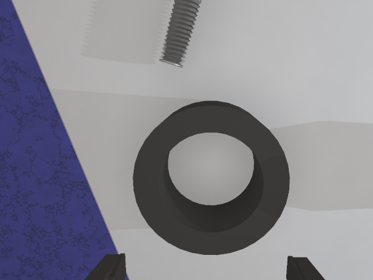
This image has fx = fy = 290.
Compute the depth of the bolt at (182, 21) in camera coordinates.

The bolt at (182, 21) sits about 0.212 m away.

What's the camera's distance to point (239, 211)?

0.233 m, roughly.

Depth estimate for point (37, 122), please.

The depth is 0.920 m.

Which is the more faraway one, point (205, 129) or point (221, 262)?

Point (221, 262) is deeper.

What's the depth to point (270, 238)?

That's 0.267 m.

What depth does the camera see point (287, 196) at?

Its depth is about 0.207 m.

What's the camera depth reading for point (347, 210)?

Somewhere near 0.255 m.

